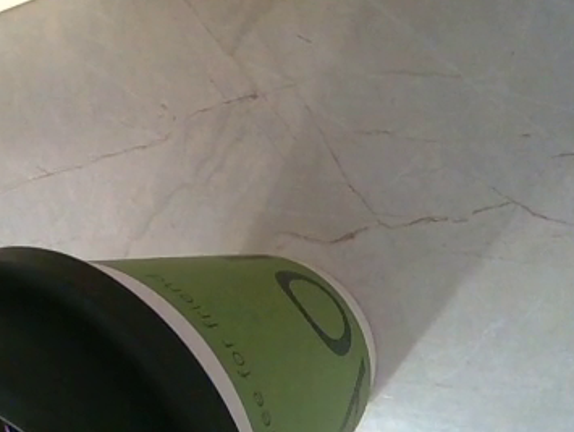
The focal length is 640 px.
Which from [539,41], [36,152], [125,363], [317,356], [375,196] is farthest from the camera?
[36,152]

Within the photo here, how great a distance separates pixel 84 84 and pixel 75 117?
13mm

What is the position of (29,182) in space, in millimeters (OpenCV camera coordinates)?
(-106, -14, 251)

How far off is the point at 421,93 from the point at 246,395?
111 mm

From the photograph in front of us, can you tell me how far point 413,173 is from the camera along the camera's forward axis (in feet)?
0.618

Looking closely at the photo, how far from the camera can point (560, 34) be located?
17.1 centimetres

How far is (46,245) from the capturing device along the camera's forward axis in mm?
250

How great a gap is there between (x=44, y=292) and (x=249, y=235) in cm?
11.6

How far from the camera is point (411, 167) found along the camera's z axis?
0.618ft

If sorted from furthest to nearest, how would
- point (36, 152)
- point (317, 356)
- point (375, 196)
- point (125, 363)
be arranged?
point (36, 152)
point (375, 196)
point (317, 356)
point (125, 363)

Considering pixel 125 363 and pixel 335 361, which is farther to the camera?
pixel 335 361

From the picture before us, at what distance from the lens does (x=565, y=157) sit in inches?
6.80

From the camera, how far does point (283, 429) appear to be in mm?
114

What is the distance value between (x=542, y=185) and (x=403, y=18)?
0.059 m

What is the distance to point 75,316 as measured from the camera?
0.317 feet

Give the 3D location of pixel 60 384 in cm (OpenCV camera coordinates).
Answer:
(-3.3, 2.4, 8.8)

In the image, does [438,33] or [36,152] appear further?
[36,152]

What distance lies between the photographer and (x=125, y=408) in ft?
0.294

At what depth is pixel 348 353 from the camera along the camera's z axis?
0.167 m

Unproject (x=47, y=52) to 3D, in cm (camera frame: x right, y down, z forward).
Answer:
(-9.4, -6.4, 24.1)

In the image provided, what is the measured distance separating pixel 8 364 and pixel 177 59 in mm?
150

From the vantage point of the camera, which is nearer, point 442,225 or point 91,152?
point 442,225
